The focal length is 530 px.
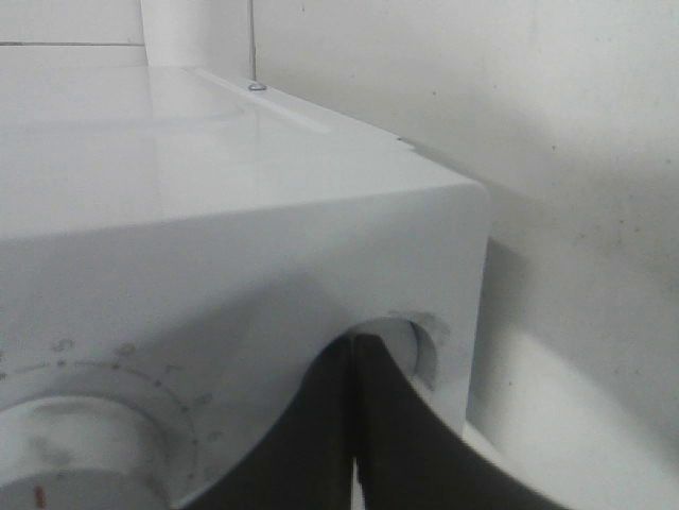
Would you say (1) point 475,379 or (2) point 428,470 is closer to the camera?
(2) point 428,470

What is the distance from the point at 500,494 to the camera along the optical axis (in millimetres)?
64

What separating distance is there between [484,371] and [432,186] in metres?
0.069

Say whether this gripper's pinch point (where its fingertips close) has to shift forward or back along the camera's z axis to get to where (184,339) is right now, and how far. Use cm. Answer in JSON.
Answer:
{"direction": "back", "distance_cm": 2.7}

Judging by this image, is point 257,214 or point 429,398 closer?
point 257,214

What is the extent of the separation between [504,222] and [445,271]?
0.032 m

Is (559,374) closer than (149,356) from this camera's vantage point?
No

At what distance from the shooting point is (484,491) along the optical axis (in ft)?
0.212

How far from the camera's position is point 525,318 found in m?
0.134

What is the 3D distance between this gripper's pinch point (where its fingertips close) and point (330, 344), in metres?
0.016

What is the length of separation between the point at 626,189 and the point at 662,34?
2.9cm

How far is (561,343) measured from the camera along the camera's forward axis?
0.125 metres

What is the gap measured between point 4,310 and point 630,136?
0.368 feet

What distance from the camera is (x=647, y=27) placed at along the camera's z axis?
97mm

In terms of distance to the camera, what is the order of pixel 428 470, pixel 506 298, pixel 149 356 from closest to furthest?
pixel 428 470 < pixel 149 356 < pixel 506 298

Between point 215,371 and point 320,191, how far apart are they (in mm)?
39

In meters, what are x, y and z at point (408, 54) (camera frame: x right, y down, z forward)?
(0.022, -0.056, 0.166)

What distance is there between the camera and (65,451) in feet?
0.257

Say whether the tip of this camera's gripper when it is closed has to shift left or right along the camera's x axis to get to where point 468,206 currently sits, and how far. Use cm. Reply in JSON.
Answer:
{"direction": "right", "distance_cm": 2.7}

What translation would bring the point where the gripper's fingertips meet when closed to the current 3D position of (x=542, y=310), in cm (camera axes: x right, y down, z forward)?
(4.9, -1.3, 0.9)

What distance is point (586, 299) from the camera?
117 mm

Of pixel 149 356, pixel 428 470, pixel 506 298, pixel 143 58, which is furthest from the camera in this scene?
pixel 143 58

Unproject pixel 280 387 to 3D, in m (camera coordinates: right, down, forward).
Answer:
(-0.012, 0.030, 0.106)

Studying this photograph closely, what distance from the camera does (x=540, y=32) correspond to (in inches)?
4.69

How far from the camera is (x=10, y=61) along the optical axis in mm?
703

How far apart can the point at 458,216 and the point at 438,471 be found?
0.056 m

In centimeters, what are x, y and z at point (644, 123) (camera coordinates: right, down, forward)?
(5.7, -2.1, 10.0)
